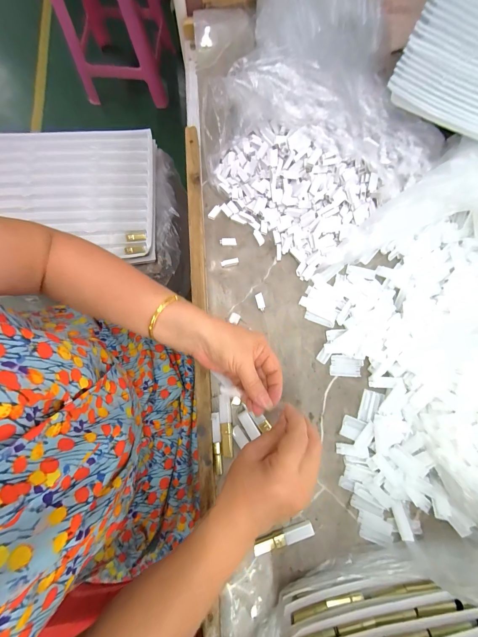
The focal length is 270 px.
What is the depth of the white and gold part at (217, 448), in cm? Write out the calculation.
Endpoints: (215, 412), (218, 476)
True size ≈ 8.1 cm
Apparent size = √((218 - 215)² + (476 - 412)²) = 64 px
Depth = focal length · true size / apparent size = 270 · 8.1 / 64 = 34.2 cm
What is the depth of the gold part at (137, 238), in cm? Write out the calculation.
Endpoints: (125, 238), (146, 236)
True size ≈ 4.5 cm
Apparent size = √((146 - 125)² + (238 - 236)²) = 21 px
Depth = focal length · true size / apparent size = 270 · 4.5 / 21 = 57.9 cm
